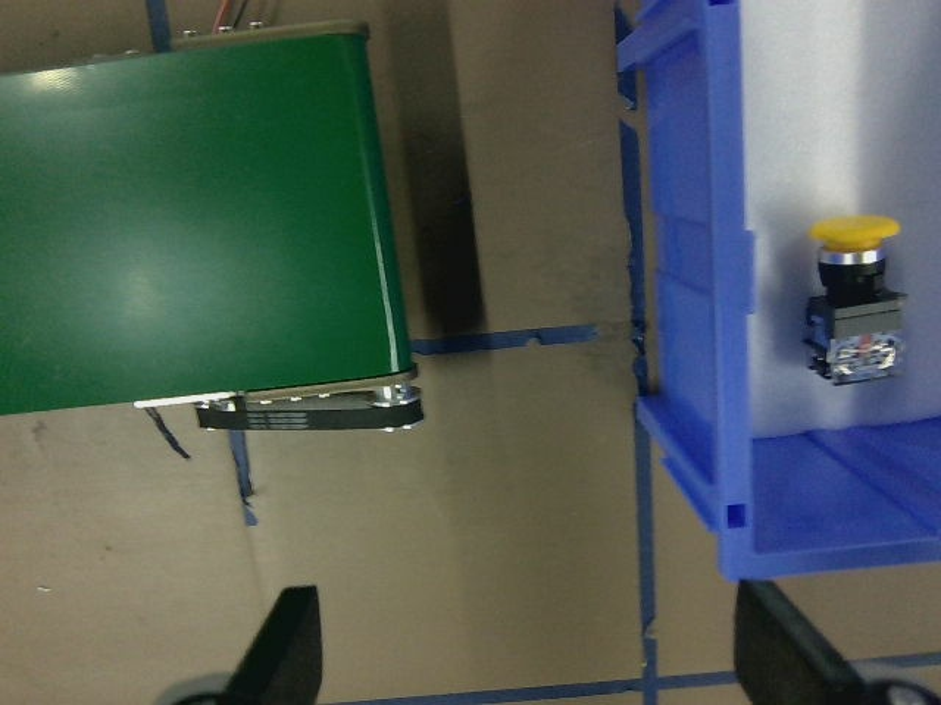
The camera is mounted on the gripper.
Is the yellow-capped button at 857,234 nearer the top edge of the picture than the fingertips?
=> Yes.
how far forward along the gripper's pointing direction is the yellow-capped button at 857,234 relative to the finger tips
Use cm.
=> Looks like 18.7cm.
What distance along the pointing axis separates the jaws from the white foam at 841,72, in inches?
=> Roughly 7.5in ahead of the tips.
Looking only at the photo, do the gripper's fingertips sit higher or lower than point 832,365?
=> The gripper's fingertips are lower in the photo.
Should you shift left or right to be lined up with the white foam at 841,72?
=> Easy: right.
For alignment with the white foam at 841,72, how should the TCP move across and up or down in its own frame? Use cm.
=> To center the white foam at 841,72 on the tool axis, the gripper moves 16.6cm to the right and 17.4cm up.
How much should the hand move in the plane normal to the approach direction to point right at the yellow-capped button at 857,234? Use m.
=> It's 0.176m to the right and 0.096m up in the gripper's frame.
